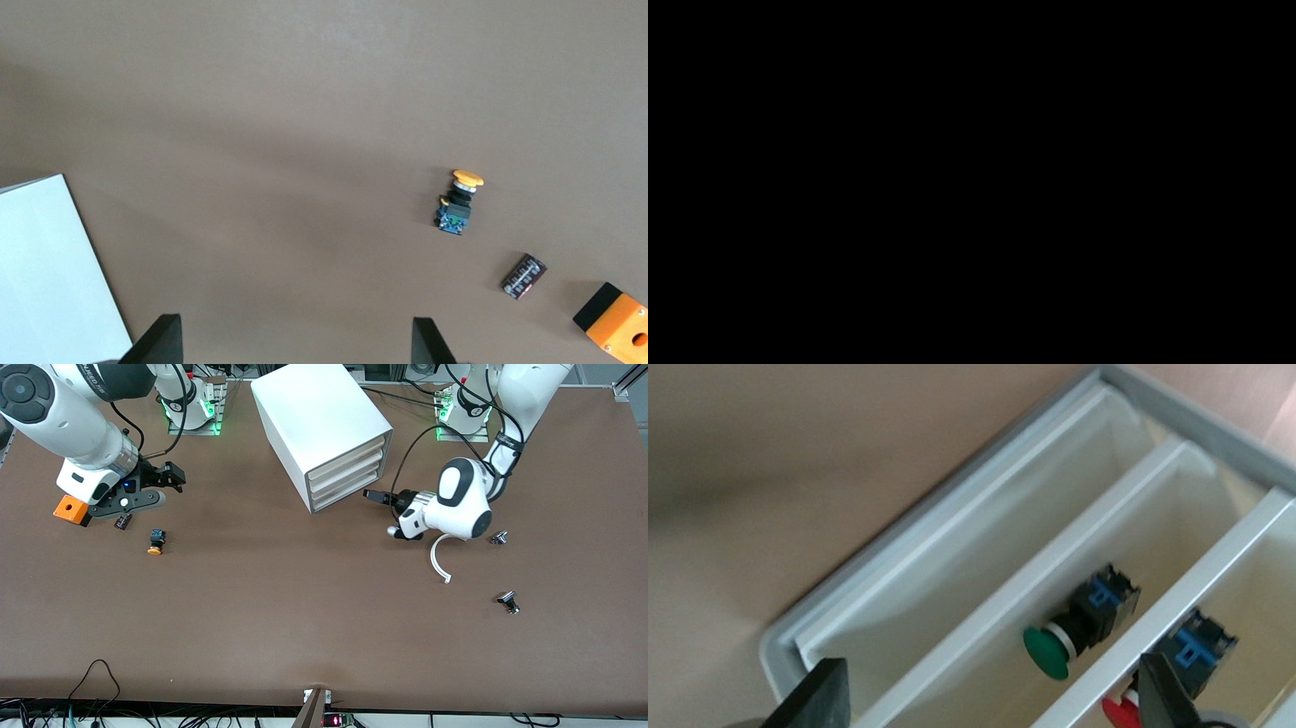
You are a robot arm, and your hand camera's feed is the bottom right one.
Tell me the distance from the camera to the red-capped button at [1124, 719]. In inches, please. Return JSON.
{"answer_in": 10}
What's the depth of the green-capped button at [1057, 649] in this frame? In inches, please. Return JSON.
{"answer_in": 12}
